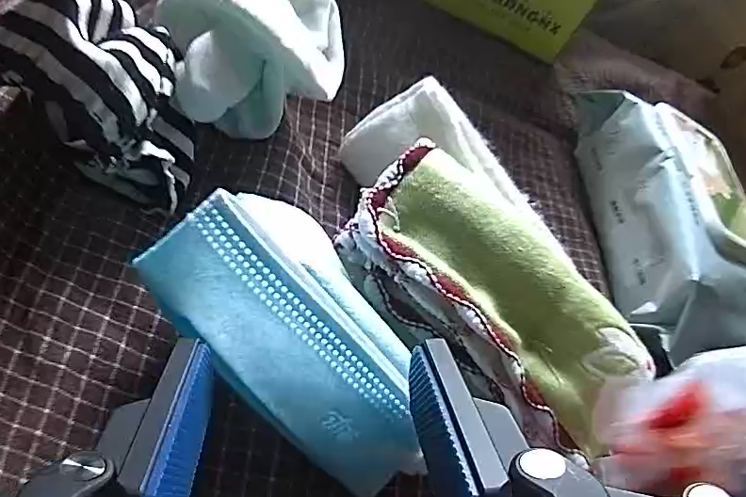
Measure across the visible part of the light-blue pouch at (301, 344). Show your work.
Actual span ≈ 3.9 cm
Opposite edges: (243, 398), (358, 293)
Span in the image = √((358 - 243)² + (398 - 293)²) = 156 px
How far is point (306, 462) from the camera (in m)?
0.145
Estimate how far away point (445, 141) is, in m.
0.206
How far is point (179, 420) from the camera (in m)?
0.091
